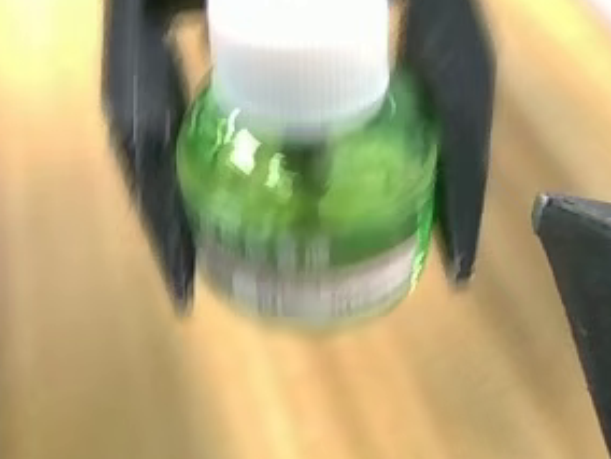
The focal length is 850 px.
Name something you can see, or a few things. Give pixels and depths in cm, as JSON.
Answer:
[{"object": "bottle", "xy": [306, 177], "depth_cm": 11.9}]

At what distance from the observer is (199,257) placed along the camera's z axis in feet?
0.45

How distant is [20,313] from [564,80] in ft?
0.83

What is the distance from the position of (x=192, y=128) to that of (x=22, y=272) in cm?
22.4

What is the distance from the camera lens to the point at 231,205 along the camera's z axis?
0.403 feet

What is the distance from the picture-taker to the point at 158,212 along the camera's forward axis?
0.454 feet

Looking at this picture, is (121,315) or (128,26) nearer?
(128,26)

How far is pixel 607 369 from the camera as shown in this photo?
0.09 m

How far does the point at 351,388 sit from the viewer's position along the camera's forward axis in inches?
11.79

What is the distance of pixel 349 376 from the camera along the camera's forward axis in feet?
0.99

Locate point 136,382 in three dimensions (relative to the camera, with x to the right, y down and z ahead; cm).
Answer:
(-6.1, 5.4, 30.1)

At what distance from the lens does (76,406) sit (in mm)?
296

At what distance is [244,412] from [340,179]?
0.19 meters

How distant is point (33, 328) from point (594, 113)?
25.0 cm

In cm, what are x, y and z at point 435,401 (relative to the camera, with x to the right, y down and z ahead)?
(4.2, 5.7, 29.6)

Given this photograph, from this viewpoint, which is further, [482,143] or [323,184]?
[482,143]

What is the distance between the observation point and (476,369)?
303 mm

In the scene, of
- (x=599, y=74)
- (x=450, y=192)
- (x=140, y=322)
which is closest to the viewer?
(x=450, y=192)
